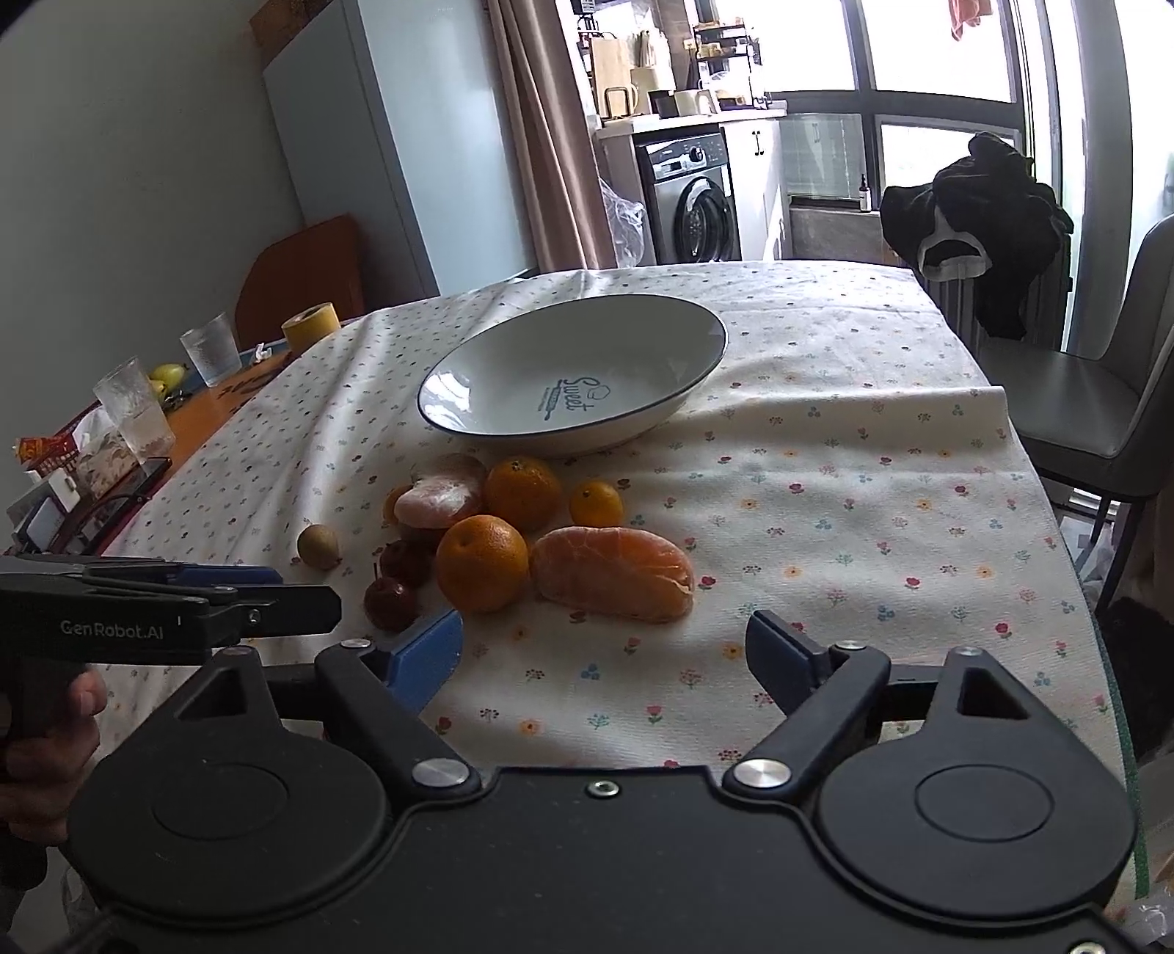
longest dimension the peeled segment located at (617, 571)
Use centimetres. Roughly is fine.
7 cm.
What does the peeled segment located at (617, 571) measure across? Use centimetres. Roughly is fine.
4 cm.
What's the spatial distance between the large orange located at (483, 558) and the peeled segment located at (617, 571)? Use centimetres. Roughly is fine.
6 cm.
